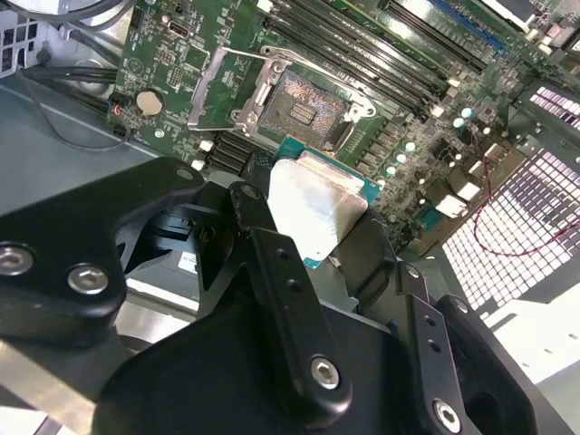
Find the distance between the spot at pixel (532, 45) and the camera. Report lengths in centimeters. Answer in JSON. Answer: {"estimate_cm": 19.8}
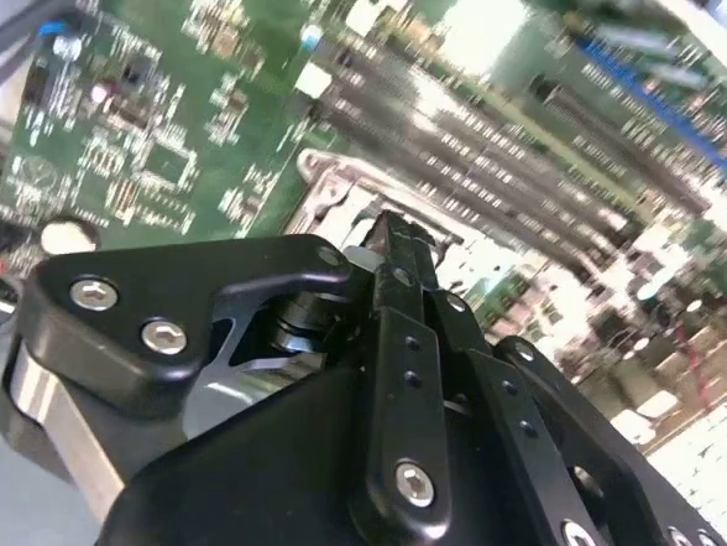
Find the distance between the spot at pixel (498, 398) and the camera. Report lengths in centimeters. Answer in JSON. Answer: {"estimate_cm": 8.6}
